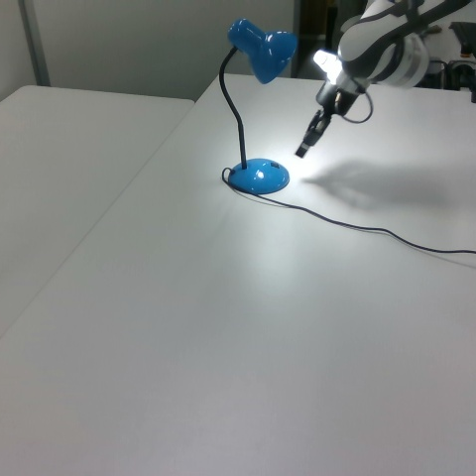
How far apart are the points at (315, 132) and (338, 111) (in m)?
0.062
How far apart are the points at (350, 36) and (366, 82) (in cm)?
16.4
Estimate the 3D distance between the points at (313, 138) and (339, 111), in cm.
7.4
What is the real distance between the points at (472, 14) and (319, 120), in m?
0.370
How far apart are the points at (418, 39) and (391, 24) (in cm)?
12.8
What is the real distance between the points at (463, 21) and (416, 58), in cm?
13.3
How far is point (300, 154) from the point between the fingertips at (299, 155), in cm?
1.5
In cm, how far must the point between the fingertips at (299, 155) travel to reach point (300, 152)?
1.8
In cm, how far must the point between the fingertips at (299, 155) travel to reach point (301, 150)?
2.2
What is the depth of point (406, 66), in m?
1.084
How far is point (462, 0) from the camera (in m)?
0.928
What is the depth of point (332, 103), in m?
1.234
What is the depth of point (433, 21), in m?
0.967
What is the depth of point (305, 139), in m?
1.287
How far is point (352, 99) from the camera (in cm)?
123.2
